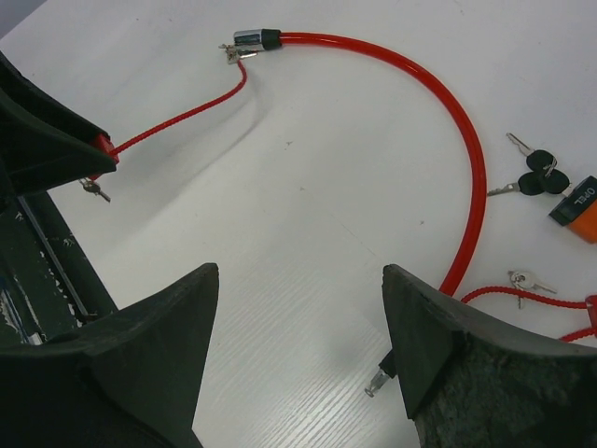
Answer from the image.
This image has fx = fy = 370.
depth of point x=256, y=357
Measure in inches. 13.7 in
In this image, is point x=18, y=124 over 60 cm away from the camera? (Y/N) N
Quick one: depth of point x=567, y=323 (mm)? 297 mm
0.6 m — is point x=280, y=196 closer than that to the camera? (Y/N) Y
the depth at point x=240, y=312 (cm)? 36.6 cm
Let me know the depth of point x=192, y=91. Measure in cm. 48.0 cm
